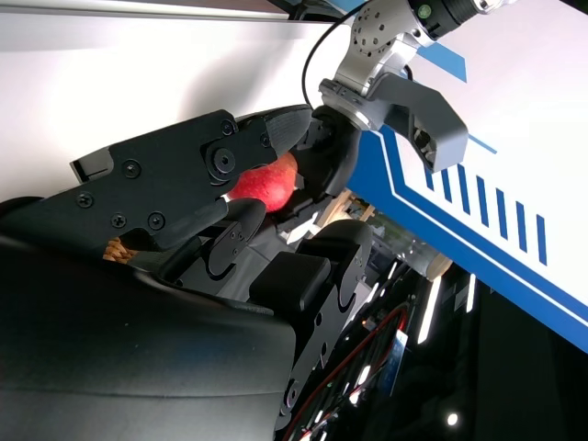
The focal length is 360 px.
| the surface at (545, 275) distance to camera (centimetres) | 107.2 |
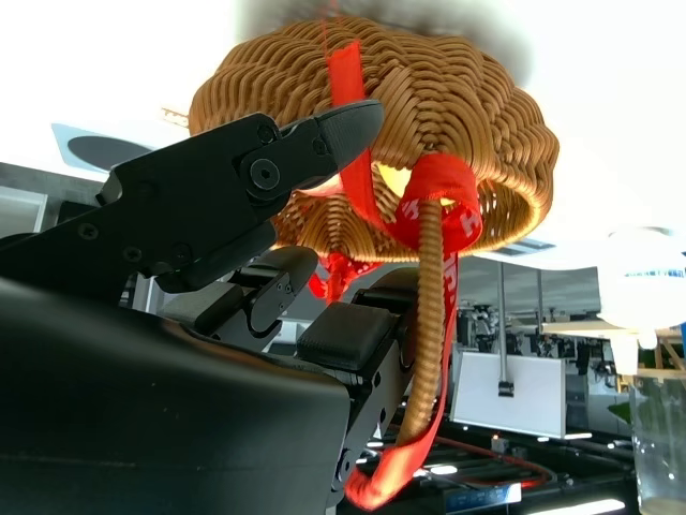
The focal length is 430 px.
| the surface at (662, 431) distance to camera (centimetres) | 117.9 |
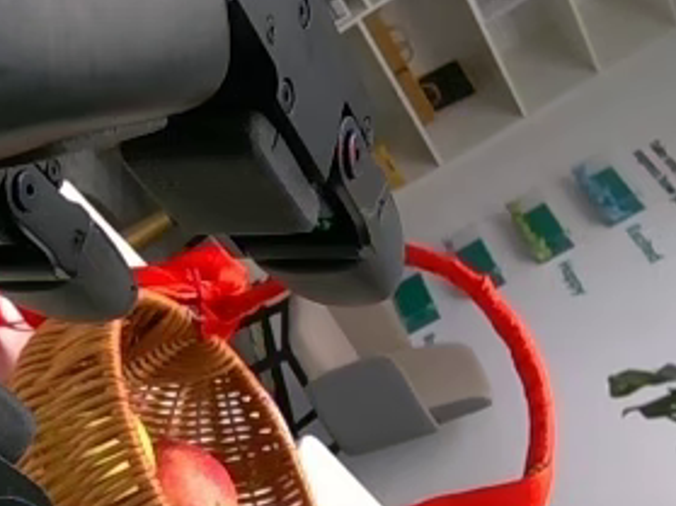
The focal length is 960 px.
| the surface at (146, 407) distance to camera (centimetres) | 45.7 |
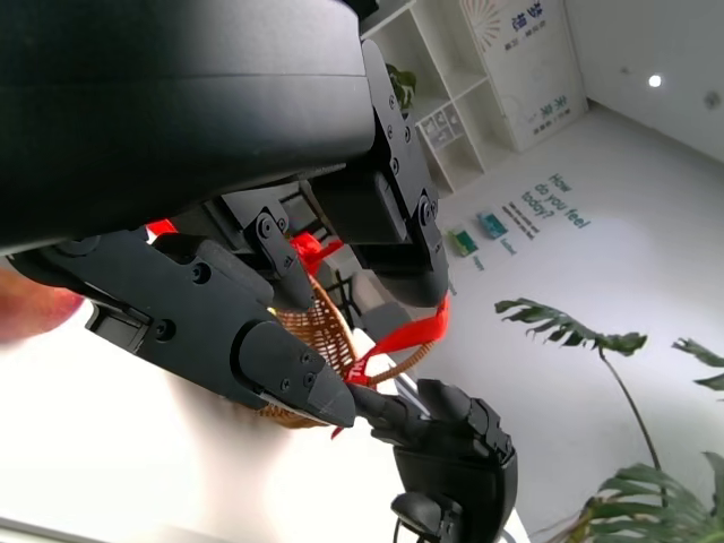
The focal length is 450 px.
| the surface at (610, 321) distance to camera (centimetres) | 275.0 |
